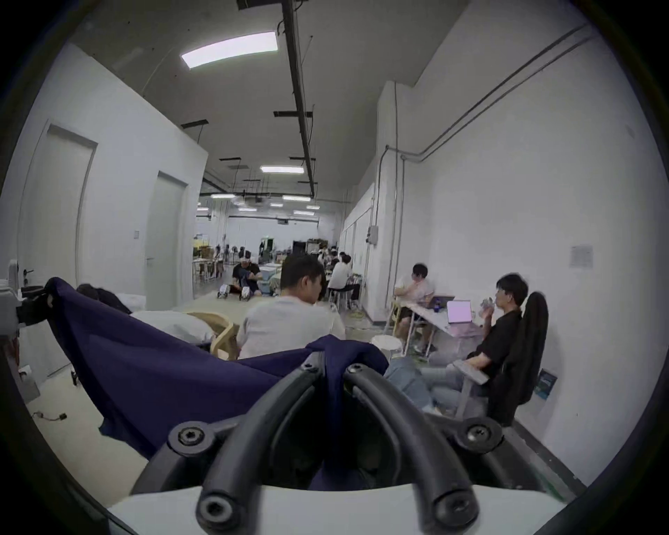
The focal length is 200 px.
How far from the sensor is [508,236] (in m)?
1.27

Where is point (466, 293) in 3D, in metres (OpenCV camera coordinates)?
(1.405, 0.270, 1.805)

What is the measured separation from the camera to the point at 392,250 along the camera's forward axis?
3.40m

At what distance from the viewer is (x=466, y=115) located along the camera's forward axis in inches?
62.07

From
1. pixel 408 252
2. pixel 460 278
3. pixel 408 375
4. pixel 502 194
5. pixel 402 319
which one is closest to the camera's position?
pixel 408 375

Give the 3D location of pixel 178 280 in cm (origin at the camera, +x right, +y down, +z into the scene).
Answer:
(-303.7, 24.9, 307.9)

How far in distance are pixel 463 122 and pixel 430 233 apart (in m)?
1.63

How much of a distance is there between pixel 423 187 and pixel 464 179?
99.5 cm

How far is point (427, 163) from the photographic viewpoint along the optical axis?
8.675ft

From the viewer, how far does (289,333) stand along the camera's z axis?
2.656 feet

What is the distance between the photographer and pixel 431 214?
2.60 meters

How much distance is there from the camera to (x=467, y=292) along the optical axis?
1781 millimetres

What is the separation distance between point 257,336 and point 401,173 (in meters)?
3.61

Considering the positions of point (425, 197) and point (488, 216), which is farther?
point (425, 197)

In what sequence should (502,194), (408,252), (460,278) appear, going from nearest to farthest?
(502,194) → (460,278) → (408,252)

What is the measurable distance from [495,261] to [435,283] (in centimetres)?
103.0

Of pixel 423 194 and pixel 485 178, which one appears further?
pixel 423 194

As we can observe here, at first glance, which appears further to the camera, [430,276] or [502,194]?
[430,276]

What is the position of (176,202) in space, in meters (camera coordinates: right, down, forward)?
(-2.867, -1.182, 2.718)

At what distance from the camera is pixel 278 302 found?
886 mm

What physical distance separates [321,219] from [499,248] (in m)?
4.74

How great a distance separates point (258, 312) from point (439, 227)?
2.45 meters

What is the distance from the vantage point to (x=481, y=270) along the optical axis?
5.270 ft
